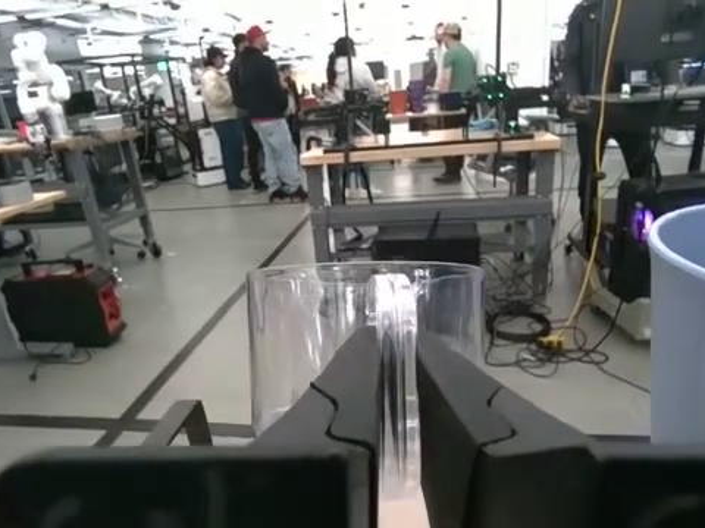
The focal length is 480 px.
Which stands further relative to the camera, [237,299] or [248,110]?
[248,110]

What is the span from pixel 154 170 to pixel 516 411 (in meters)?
6.161

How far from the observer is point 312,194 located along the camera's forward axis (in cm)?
248.5

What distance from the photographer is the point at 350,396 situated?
71 mm

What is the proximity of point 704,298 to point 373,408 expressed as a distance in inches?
2.89

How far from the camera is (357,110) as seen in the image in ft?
8.453

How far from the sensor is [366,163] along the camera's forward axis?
7.666ft

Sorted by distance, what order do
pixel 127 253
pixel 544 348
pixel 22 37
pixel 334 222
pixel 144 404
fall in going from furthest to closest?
pixel 127 253
pixel 22 37
pixel 334 222
pixel 544 348
pixel 144 404

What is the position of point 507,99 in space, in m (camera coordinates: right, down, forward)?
(0.802, -0.856, 2.468)

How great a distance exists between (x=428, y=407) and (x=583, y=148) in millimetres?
2942

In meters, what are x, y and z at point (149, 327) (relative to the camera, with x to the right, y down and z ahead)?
(-1.093, 0.343, 2.532)

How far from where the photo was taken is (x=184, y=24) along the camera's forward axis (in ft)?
16.733

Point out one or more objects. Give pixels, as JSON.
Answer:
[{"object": "clear cup", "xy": [294, 338]}]

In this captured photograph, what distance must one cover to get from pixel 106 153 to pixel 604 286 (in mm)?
3209

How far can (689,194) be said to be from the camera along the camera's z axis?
6.137 feet

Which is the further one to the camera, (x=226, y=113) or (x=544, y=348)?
(x=226, y=113)

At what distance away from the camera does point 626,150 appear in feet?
8.558

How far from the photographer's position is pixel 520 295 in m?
2.530
